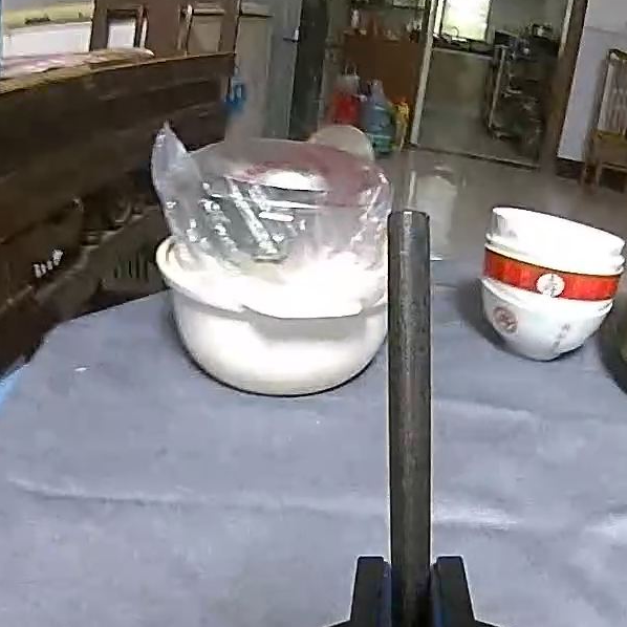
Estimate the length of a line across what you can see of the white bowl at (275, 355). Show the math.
True span ≈ 14.1 cm
Edge pixels: (172, 303), (367, 364)
Span in pixels = √((367 − 172)² + (364 − 303)²) = 204 px
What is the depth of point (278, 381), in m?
0.425
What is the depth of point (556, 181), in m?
4.095
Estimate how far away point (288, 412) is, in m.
0.428
